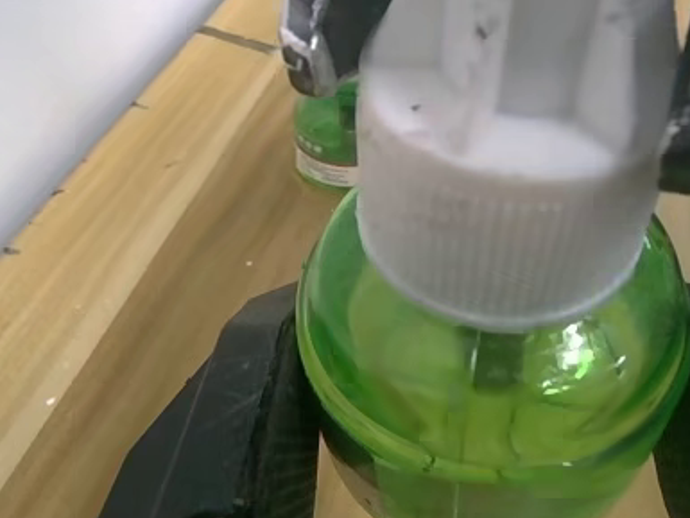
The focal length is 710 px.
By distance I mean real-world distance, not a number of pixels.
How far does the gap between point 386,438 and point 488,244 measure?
24 mm

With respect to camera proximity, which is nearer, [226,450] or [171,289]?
[226,450]

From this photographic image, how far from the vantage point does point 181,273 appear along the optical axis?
255 mm

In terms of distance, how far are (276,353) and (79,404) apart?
0.166 meters

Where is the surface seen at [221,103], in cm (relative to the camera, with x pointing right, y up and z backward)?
(-5.6, 7.1, -32.7)

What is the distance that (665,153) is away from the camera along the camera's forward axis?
0.053 meters

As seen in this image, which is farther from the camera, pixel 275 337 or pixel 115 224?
pixel 115 224

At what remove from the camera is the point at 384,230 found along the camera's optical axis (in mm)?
60

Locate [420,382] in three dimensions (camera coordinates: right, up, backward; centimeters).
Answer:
(0.7, -1.1, -6.5)

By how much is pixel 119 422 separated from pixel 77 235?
82 millimetres

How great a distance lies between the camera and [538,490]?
6.8 cm

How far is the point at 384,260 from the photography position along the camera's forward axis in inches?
2.45

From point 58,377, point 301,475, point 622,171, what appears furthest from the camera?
point 58,377

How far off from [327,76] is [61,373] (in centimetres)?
18.8

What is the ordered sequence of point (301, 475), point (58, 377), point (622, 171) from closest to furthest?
1. point (622, 171)
2. point (301, 475)
3. point (58, 377)

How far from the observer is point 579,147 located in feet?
0.169

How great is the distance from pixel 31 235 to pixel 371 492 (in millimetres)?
225

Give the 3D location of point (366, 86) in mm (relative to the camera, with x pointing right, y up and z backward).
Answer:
(2, 14, -57)

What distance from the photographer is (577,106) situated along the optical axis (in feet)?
0.170

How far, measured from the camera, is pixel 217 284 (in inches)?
9.90

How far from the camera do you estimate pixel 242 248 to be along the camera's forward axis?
0.864ft

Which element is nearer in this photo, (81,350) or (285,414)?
(285,414)

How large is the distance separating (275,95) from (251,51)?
42 mm
